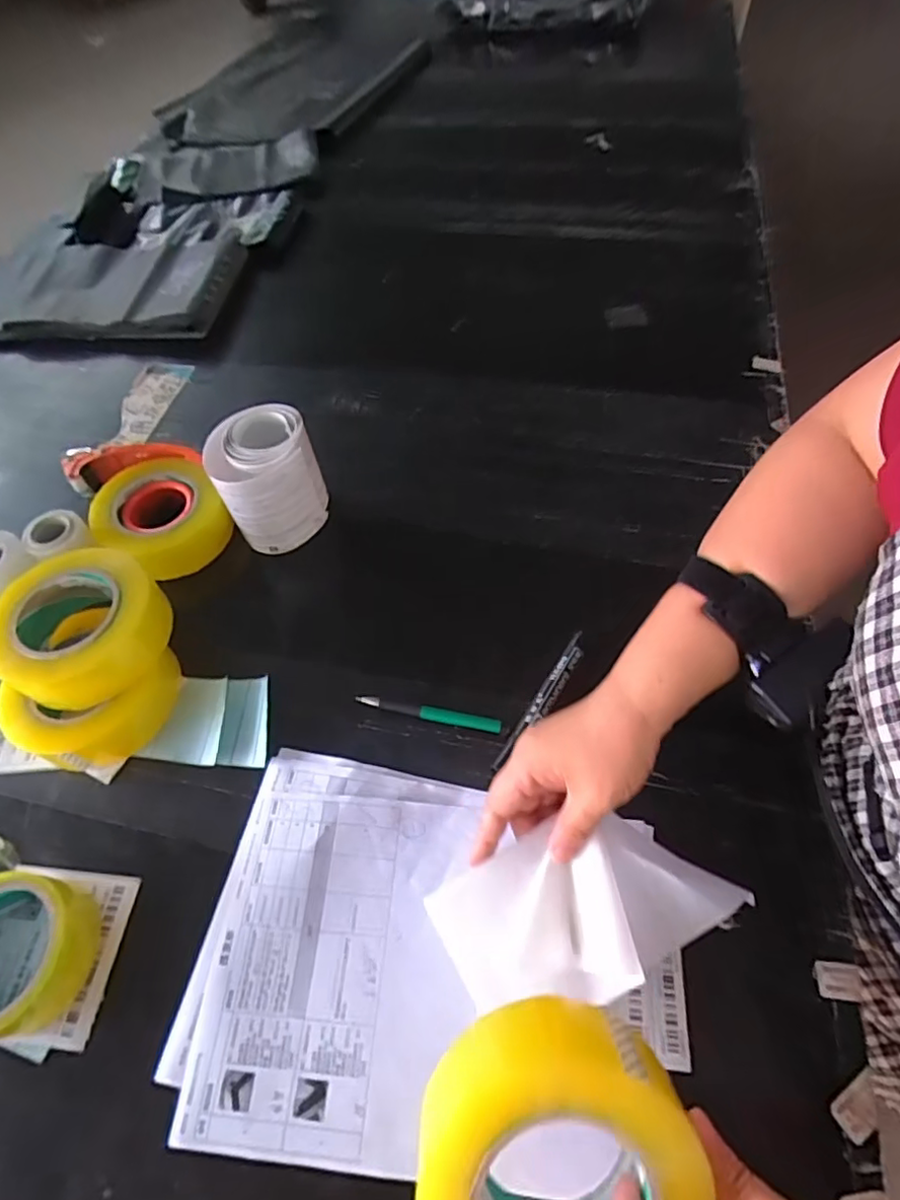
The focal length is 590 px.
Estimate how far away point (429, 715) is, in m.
0.49
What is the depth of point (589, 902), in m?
0.36
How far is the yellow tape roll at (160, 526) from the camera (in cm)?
60.6
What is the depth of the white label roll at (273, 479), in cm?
58.7
